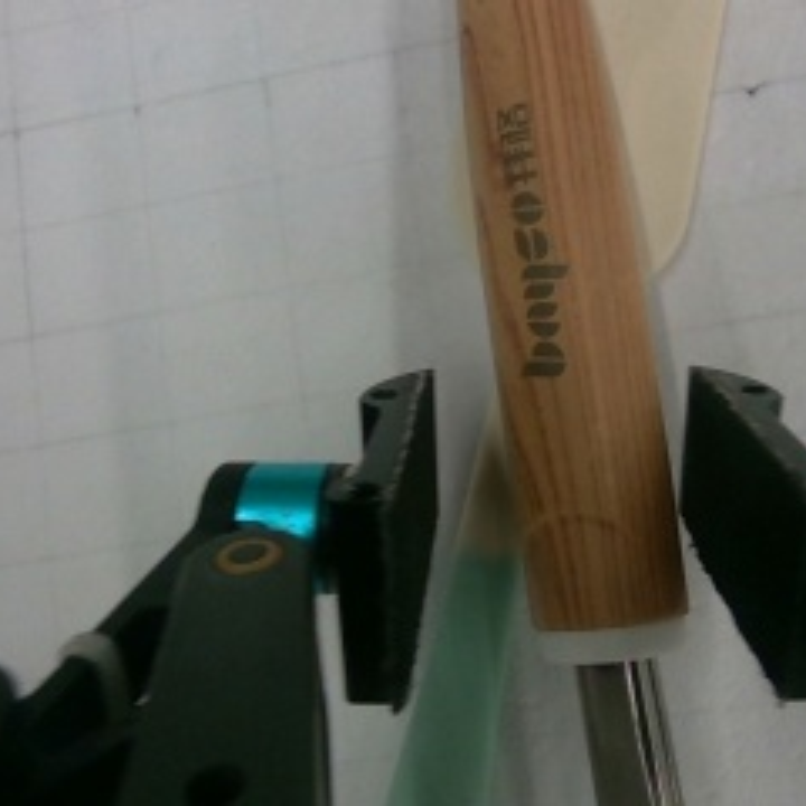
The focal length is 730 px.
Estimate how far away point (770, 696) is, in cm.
11.1
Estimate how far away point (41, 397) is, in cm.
12.7
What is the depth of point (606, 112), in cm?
10.1
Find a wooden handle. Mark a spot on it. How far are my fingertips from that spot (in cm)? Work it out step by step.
Where the fingertips would meet: at (545, 443), depth: about 11.2 cm
Wooden handle: at (559, 243), depth: about 9.5 cm
Ahead = object depth - fingertip depth = 9.5 - 11.2 = -1.7 cm
Right of the fingertips: about 0.0 cm
Down from the fingertips: about -2.7 cm
Straight-line distance = sqrt(ahead^2 + right^2 + down^2) = sqrt((-1.7)^2 + 0.0^2 + (-2.7)^2) = 3.2 cm
